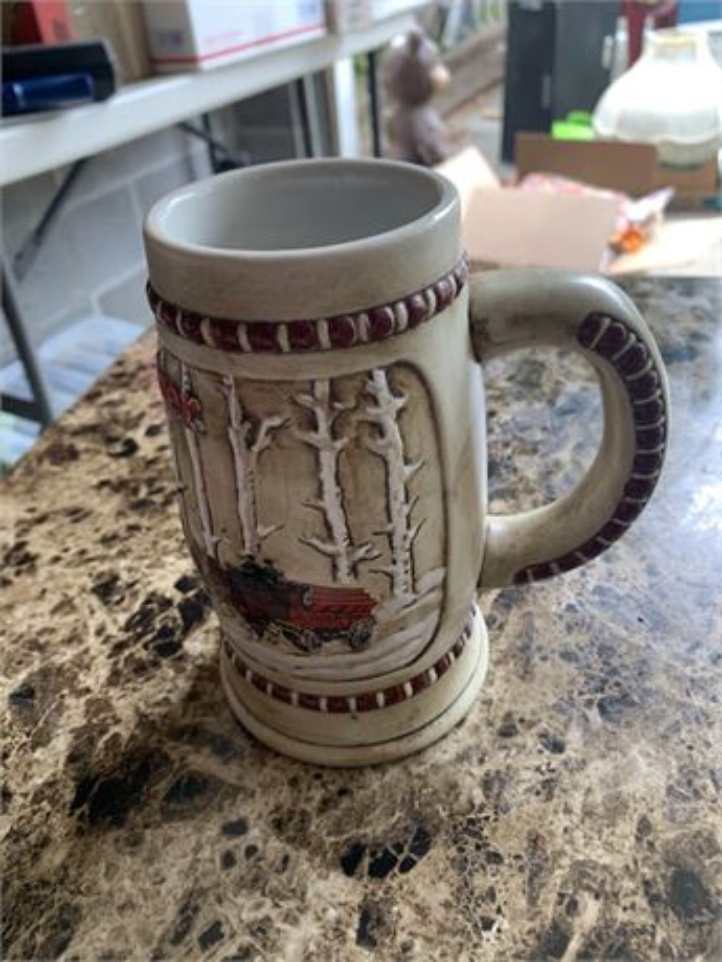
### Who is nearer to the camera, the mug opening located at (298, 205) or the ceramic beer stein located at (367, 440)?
the ceramic beer stein

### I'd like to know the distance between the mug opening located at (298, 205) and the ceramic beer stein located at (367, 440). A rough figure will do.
89 millimeters

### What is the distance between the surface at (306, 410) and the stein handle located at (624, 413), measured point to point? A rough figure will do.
90 millimeters

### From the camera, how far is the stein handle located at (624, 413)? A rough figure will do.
351 millimeters

